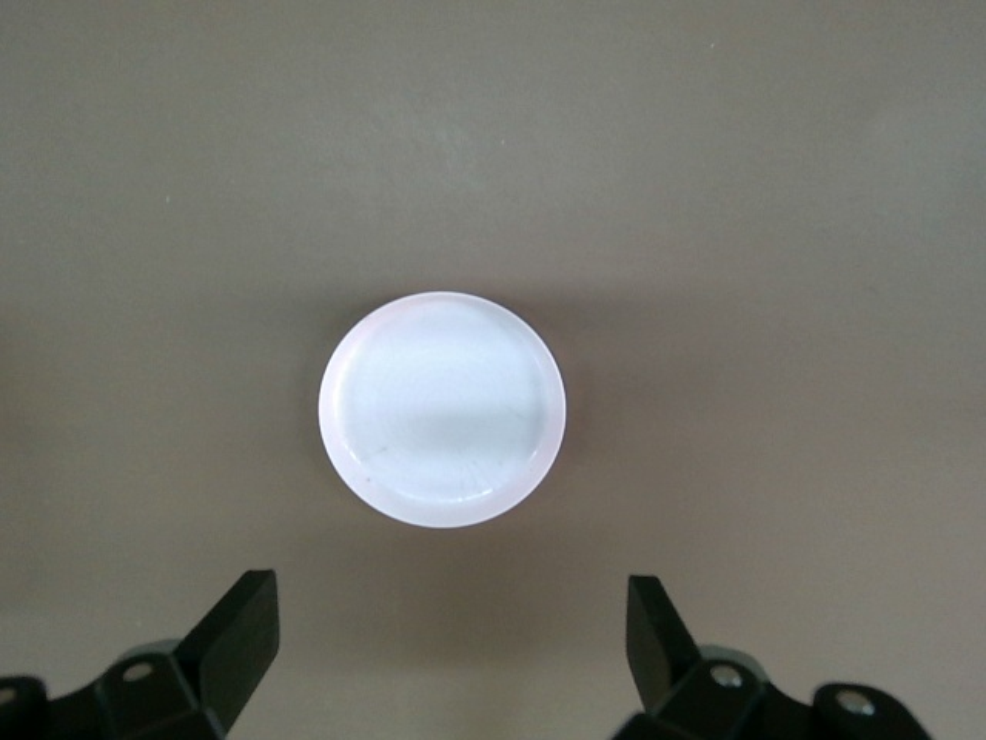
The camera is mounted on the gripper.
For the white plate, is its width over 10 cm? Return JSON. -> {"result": true}
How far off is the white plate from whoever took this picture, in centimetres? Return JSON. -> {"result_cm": 45.8}
